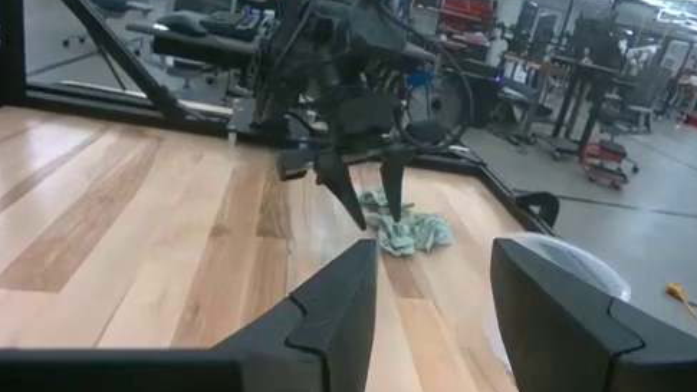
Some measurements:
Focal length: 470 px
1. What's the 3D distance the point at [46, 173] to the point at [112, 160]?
about 0.074 m
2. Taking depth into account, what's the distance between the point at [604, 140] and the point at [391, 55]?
about 4.424 m
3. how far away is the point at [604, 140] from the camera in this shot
about 4.166 m
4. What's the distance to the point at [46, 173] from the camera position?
about 0.519 m
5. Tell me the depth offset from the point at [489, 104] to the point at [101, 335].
about -4.056 m
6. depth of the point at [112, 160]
about 0.579 m
